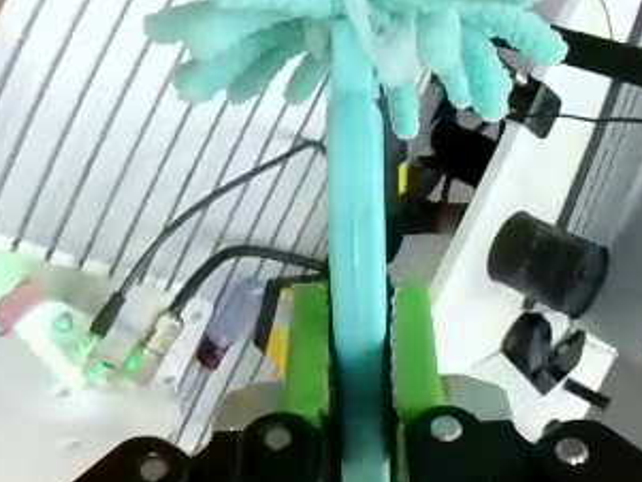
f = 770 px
Query: Estimate the distance from the camera to the point at <574, 404>. [cm] Digits only.
Result: 110.3
Query: what depth is the point at <352, 348> at
[cm] Digits only.
Result: 13.4
Query: The point at <60, 387> and the point at <135, 229>: which one is nearer to the camera?
Result: point at <60, 387>
Query: please estimate depth for the point at <60, 156>
[cm] Digits only.
Result: 52.9
Query: i need the depth for the point at <448, 387>
[cm] Digits only.
Result: 12.2
Query: Please tell me the depth of the point at <50, 180> as seen from the camera. [cm] Digits only.
Result: 53.1
Query: Tell me how far it is between the point at <135, 229> and the point at <50, 180>. [cm] Digits only.
Result: 8.9
